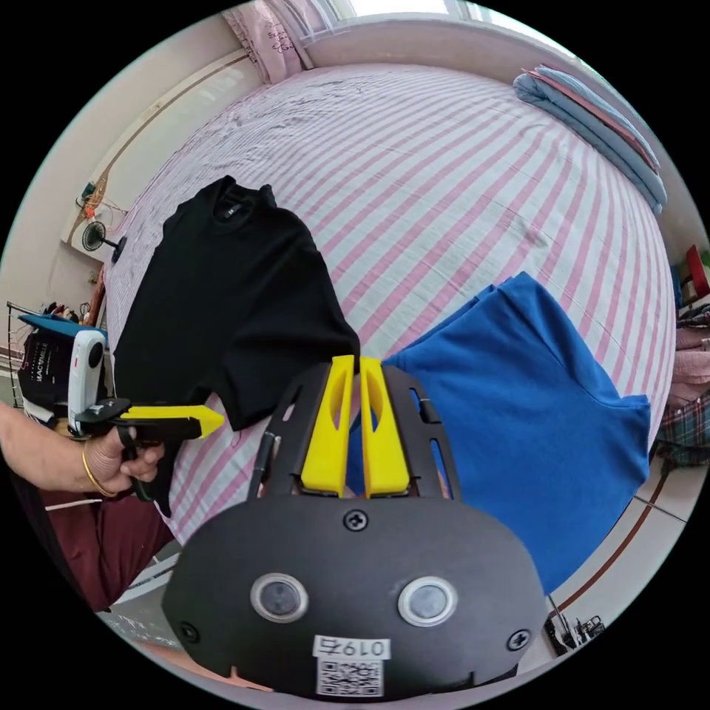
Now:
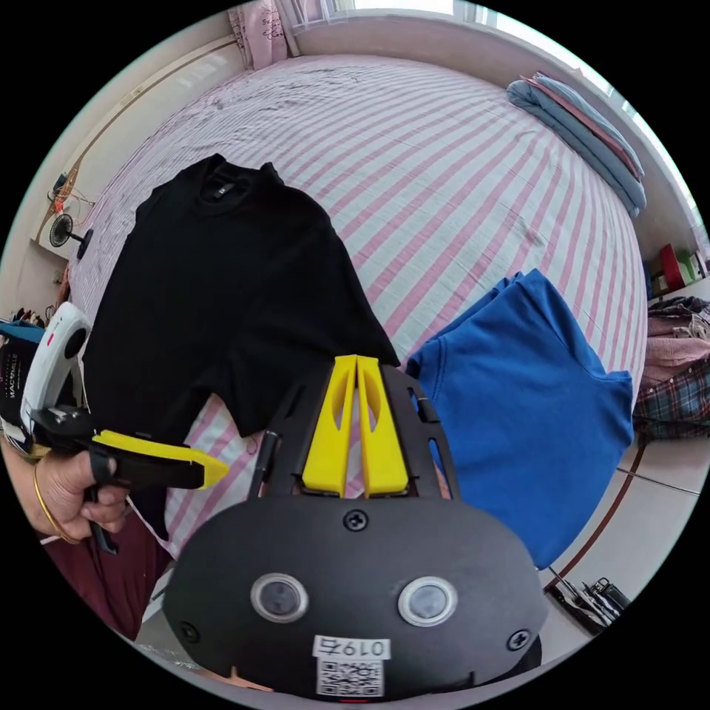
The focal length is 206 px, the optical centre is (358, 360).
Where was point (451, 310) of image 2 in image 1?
[424, 322]
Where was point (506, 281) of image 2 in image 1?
[491, 288]
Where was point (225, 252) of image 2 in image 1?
[228, 269]
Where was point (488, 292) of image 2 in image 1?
[468, 301]
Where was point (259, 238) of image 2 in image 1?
[255, 257]
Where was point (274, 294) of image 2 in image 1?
[261, 308]
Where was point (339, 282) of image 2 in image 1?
[314, 297]
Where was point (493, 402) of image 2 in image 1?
[460, 426]
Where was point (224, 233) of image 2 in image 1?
[229, 252]
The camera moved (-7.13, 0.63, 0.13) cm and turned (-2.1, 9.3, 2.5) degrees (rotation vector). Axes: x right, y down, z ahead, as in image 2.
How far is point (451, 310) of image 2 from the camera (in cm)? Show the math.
Same point in image 1: (424, 322)
Lens distortion: too large to triangulate
Estimated depth: about 21.5 cm
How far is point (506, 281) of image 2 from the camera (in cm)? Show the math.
Same point in image 1: (491, 288)
Lens distortion: too large to triangulate
Estimated depth: about 20.0 cm
